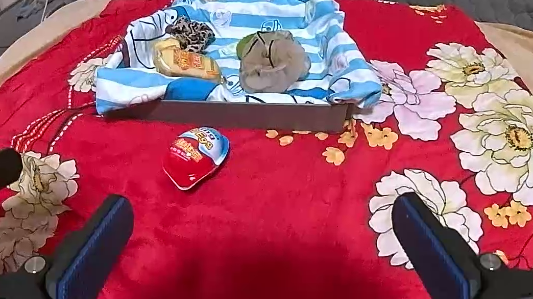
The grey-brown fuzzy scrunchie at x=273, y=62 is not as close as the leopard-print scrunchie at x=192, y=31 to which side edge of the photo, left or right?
left
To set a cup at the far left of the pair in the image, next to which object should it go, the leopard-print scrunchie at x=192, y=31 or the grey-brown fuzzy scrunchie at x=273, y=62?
the leopard-print scrunchie
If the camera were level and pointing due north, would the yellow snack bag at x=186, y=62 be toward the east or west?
west
